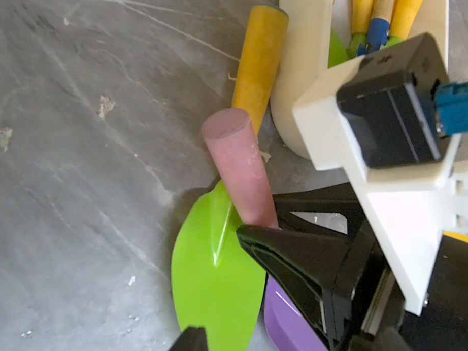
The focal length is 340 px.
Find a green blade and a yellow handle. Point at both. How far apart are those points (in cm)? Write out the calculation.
Green blade: pixel (215, 277), depth ≈ 21.1 cm
Yellow handle: pixel (269, 19), depth ≈ 21.4 cm
Difference across the image ≈ 15.5 cm
Depth difference = 21.4 − 21.1 = 0.3 cm
Total distance = √(difference across the image² + depth difference²) = √(15.5² + 0.3²) = 15.5 cm
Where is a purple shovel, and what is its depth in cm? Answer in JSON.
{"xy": [228, 133], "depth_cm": 17.8}
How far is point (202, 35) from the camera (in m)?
0.21
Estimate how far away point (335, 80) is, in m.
0.12
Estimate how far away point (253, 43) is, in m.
0.22
